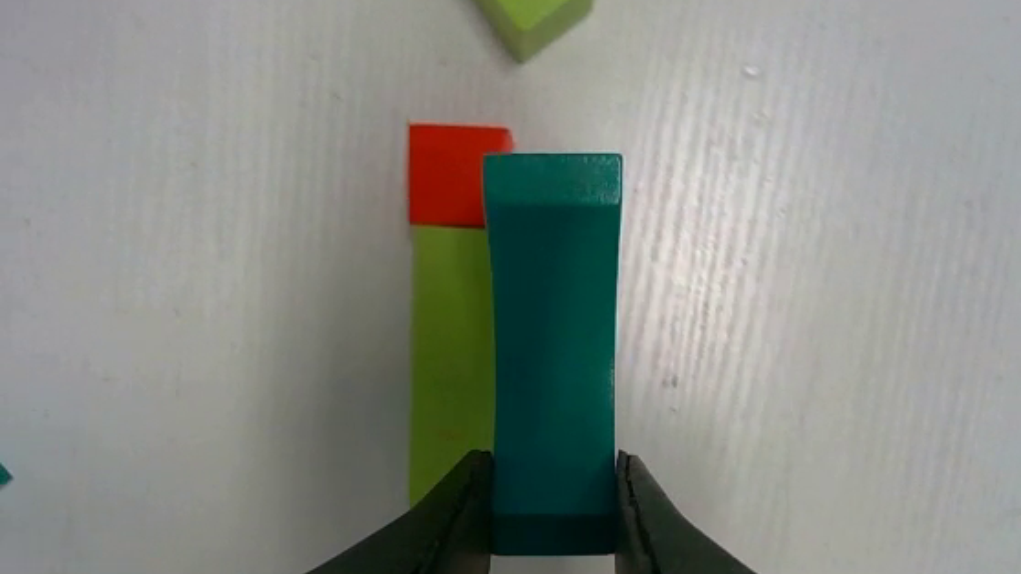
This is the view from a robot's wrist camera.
Measure longest side of the teal arch block seen at <551, 203>.
[a] 8 centimetres
[b] 3 centimetres
[c] 5 centimetres
[d] 2 centimetres
a
the teal arch block seen at <551, 203> how wide
[a] 4 centimetres
[b] 2 centimetres
b
Say the depth of the lime green block seen at <452, 350>.
[a] 18 centimetres
[b] 9 centimetres
[c] 36 centimetres
a
How far does the camera sit from the teal arch block seen at <551, 203>?
[a] 4 centimetres
[b] 24 centimetres
[c] 7 centimetres
[d] 13 centimetres
d
Estimate the true distance between the lime green block seen at <452, 350> and the teal arch block seen at <551, 203>.
[a] 7 centimetres
[b] 4 centimetres
a
